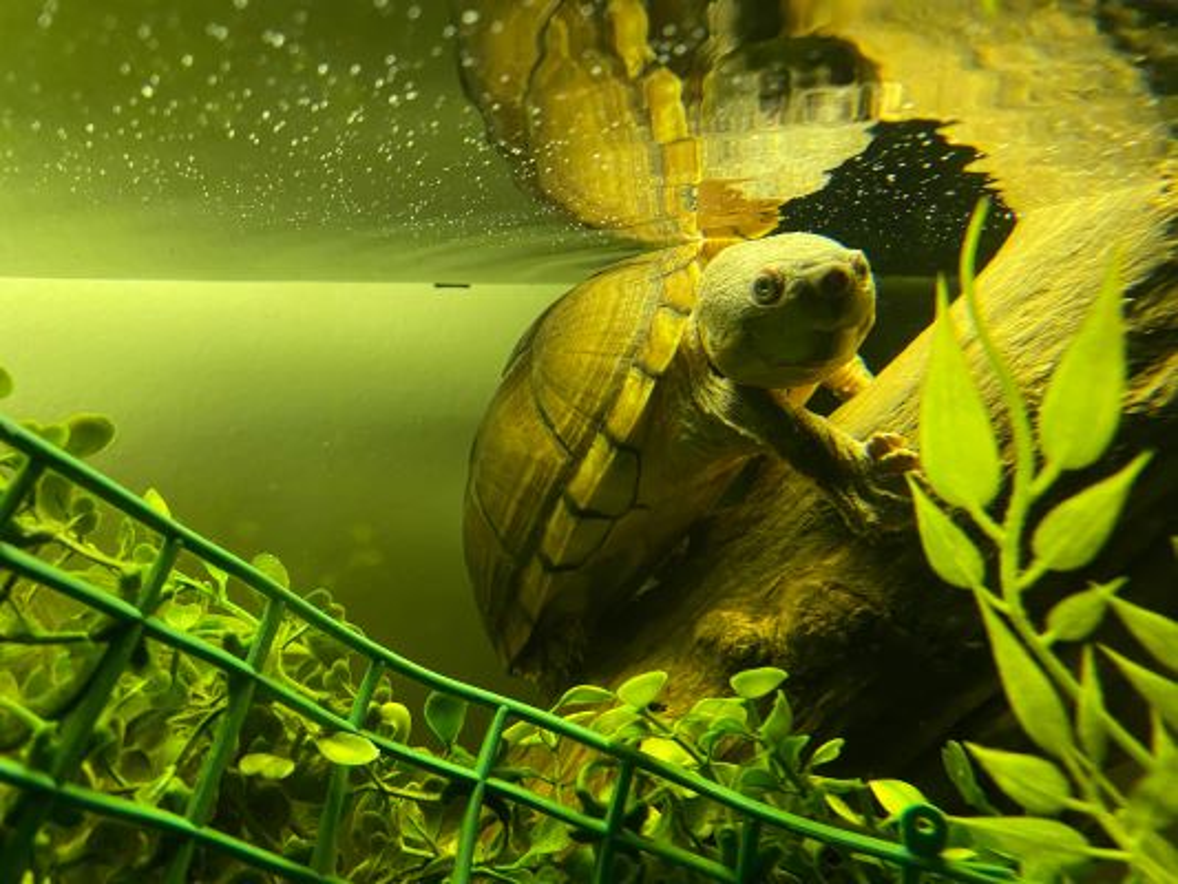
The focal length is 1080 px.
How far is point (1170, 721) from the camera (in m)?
0.21
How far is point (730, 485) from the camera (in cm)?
43.2
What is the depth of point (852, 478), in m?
0.34
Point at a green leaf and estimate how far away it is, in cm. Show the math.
Pixel: (955, 423)
Endpoints: (938, 279), (969, 507)
Span in pixels = √((969 − 938)² + (507 − 279)²) = 230 px
Actual span ≈ 4.4 cm
Distance from the camera = focal length × actual span ÷ span in pixels = 1080 × 4.4 ÷ 230 = 20.7 cm
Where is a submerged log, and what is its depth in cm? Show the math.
Pixel: (882, 584)
Endpoints: (670, 708), (1174, 261)
Span in pixels = √((1174 − 670)² + (708 − 261)²) = 674 px
Actual span ≈ 20.8 cm
Distance from the camera = focal length × actual span ÷ span in pixels = 1080 × 20.8 ÷ 674 = 33.3 cm
